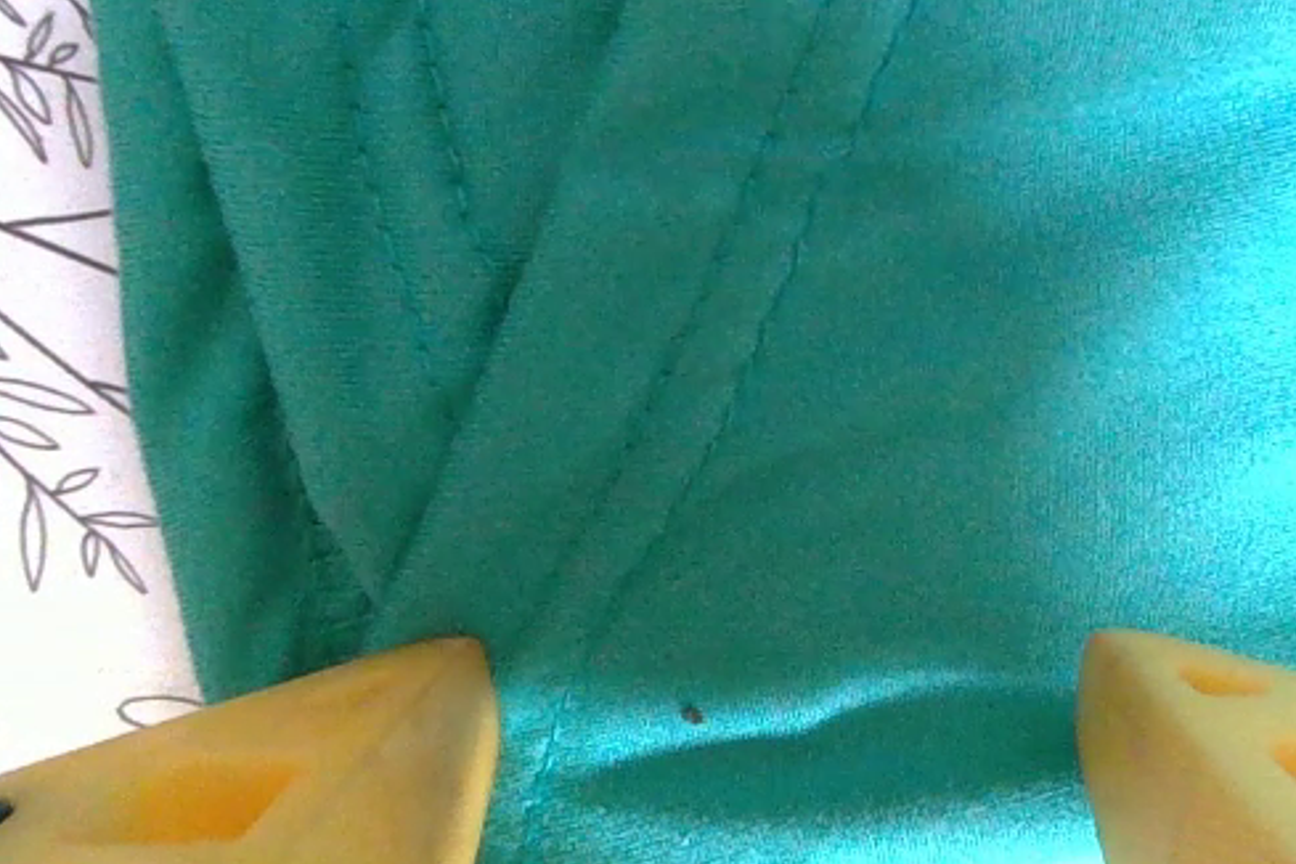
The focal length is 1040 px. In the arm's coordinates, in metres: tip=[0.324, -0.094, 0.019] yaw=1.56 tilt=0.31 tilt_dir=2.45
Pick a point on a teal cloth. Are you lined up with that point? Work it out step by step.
Teal cloth: pixel (817, 192)
Where the gripper would land: (782, 678)
Error right in the image ≈ 0.004 m
Error up in the image ≈ 0.044 m
Image right, in the arm's axes = (cos(yaw), sin(yaw)) = (cos(1.56), sin(1.56)) = (0.011, 1.000)
Image up, in the arm's axes = (-sin(yaw), cos(yaw)) = (-1.000, 0.011)
Move = error right × image right + error up × image up = 0.004 × (0.011, 1.000) + 0.044 × (-1.000, 0.011) = (-0.044, 0.004) m
Goal = tip + move = (0.324, -0.094) + (-0.044, 0.004) = (0.280, -0.090) m
Length of the move = √((-0.044)² + 0.004²) = 0.044 m
Lined up (within 0.02 m)? 0.044 ≥ 0.02, so no
